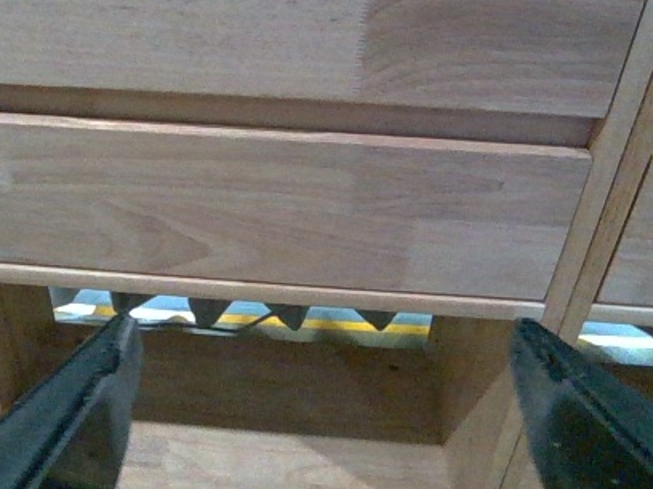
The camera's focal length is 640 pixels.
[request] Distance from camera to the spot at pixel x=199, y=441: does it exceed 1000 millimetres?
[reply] no
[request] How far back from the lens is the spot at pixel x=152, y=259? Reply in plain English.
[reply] The depth is 491 millimetres.
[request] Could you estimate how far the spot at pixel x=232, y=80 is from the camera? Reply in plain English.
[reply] The camera is 406 millimetres from the spot at pixel x=232, y=80.
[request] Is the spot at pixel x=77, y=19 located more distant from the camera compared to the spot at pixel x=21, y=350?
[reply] no
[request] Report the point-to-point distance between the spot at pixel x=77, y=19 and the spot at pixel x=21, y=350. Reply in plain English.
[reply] ~569 millimetres
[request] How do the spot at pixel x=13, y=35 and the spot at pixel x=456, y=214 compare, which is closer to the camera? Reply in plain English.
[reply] The spot at pixel x=13, y=35.
